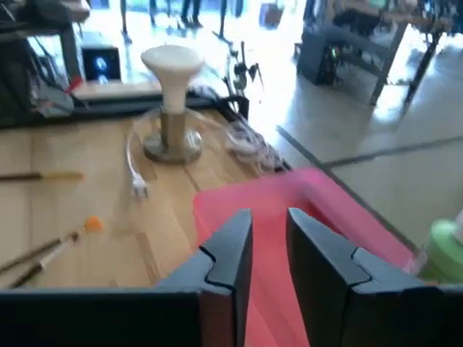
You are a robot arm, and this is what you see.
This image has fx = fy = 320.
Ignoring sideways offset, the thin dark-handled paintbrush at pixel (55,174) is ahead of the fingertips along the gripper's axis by 32.1 centimeters.
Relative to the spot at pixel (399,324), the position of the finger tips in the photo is higher.
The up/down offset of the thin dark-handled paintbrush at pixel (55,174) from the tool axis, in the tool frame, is 10.7 centimeters down.
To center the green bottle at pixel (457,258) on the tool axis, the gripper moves 14.8 centimeters right and 8.8 centimeters down.
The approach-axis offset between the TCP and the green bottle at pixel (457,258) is 9.9 centimeters.
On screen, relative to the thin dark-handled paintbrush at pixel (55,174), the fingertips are lower.
